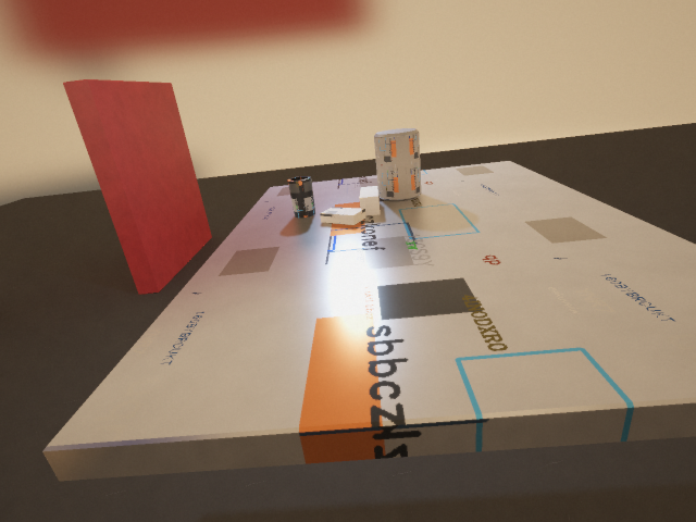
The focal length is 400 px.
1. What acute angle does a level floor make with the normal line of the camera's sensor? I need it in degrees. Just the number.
23
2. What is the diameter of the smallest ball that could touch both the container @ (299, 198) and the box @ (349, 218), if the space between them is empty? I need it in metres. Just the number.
0.036
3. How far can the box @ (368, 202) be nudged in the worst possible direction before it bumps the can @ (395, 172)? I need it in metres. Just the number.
0.010
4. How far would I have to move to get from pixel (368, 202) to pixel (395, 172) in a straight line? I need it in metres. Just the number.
0.084
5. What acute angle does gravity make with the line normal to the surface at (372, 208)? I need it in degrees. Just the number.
90
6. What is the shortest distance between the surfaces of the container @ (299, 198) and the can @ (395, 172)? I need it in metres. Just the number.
0.115
